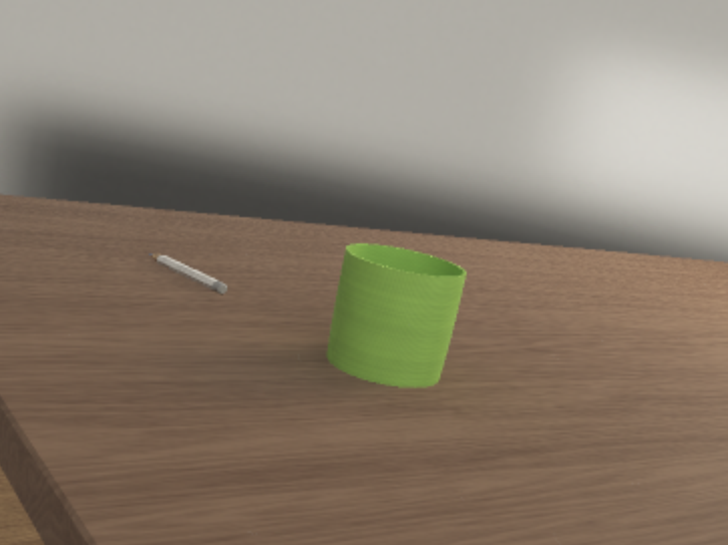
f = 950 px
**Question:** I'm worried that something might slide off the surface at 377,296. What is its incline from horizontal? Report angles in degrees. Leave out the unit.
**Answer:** 90

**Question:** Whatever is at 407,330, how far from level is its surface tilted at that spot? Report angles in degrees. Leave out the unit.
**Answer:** 89

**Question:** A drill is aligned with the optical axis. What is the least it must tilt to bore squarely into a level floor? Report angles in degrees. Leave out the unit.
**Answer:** 78

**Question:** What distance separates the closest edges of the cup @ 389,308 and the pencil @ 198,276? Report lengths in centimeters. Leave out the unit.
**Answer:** 12.8

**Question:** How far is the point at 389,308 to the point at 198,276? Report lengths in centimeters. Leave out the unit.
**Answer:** 22.6

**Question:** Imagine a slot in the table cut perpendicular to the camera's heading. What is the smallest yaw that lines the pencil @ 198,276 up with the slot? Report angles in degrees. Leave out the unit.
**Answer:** 44

